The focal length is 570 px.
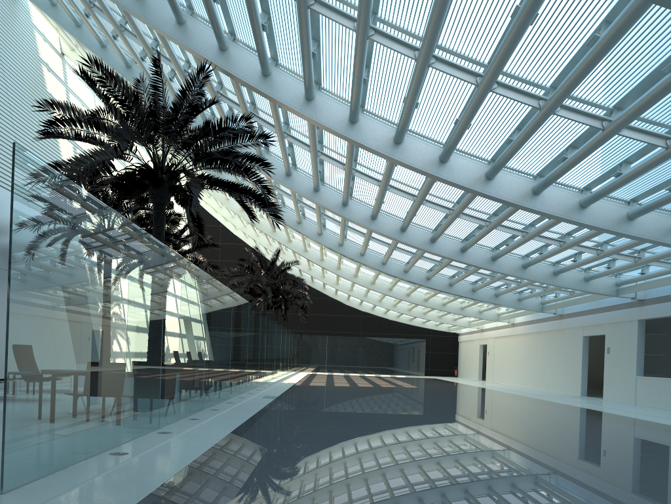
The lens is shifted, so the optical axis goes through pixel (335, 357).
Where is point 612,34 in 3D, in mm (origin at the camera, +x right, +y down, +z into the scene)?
(2991, -3496, 6173)

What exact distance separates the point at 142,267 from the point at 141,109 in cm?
527

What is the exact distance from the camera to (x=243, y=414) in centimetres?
1096

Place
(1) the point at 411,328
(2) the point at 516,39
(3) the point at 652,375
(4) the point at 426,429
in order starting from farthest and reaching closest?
1. (1) the point at 411,328
2. (3) the point at 652,375
3. (4) the point at 426,429
4. (2) the point at 516,39

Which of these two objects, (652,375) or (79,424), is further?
(652,375)

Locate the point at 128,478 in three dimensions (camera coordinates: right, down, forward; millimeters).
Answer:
(-1846, 1072, 5102)

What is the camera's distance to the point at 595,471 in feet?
21.0

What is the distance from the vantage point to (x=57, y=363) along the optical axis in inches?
200

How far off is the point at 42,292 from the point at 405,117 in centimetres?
726

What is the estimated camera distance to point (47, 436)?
4952 mm

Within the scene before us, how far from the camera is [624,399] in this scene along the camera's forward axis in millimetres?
18231

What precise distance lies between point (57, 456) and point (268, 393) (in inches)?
472

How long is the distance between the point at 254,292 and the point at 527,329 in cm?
1419

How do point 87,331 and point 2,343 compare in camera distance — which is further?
point 2,343

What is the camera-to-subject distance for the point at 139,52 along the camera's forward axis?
615 inches

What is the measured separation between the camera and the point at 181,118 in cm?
1157

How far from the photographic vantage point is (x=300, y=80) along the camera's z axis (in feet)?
36.6

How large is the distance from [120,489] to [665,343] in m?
19.4

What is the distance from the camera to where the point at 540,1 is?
6077mm

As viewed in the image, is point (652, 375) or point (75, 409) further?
point (652, 375)

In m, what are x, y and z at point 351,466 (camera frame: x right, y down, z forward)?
(0.17, 1.16, 6.13)

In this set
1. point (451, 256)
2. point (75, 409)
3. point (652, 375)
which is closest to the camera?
point (75, 409)

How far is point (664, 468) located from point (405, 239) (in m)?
11.6
